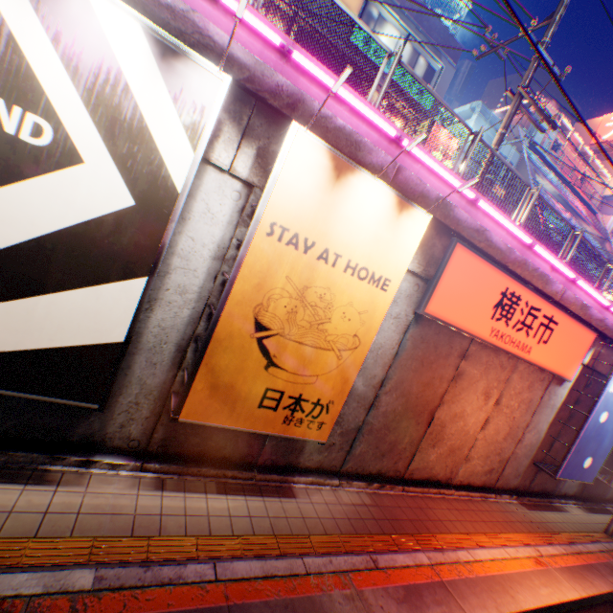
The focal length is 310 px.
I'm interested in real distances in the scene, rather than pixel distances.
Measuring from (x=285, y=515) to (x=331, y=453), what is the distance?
1632mm

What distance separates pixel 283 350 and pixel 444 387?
15.6 feet

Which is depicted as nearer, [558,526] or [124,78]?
[124,78]

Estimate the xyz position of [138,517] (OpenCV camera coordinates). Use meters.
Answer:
(-2.31, 2.90, 4.21)

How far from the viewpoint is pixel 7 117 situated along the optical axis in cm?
295

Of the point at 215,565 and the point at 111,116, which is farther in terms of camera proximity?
the point at 215,565

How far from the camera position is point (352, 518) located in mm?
5965

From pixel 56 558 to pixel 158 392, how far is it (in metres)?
2.10

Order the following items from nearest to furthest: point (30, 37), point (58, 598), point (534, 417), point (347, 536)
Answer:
point (30, 37)
point (58, 598)
point (347, 536)
point (534, 417)

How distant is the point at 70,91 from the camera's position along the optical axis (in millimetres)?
3072

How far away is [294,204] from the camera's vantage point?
13.8 ft

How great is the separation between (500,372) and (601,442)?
5616mm

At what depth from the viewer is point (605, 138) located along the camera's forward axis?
39688mm

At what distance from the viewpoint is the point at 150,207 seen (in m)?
3.59

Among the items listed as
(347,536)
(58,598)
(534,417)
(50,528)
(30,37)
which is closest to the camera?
(30,37)

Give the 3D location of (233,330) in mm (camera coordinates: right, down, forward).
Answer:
(-1041, 347, 4355)

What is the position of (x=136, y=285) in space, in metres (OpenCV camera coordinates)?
(-2.08, -0.25, 3.75)

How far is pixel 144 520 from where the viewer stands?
13.8ft

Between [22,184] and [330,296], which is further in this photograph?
[330,296]

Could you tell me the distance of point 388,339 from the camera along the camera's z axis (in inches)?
251

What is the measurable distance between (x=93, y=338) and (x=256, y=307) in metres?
2.02

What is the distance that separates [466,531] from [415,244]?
6.88 m

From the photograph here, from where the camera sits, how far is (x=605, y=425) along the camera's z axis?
9.79 metres
